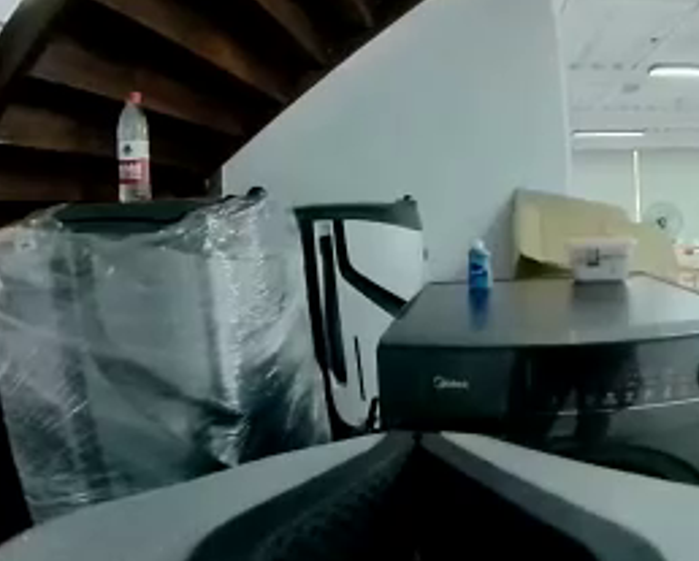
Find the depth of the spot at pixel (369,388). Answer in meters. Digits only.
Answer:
1.46
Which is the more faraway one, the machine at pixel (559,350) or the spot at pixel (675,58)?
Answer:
spot at pixel (675,58)
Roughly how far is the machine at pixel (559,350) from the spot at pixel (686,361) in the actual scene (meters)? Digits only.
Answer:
0.18
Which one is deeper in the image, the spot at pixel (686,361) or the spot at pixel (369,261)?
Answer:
spot at pixel (369,261)
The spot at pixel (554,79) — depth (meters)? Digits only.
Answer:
1.63
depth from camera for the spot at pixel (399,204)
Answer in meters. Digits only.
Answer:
1.51
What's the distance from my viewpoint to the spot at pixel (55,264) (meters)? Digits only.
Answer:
0.70
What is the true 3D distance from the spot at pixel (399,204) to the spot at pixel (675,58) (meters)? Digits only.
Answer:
3.79
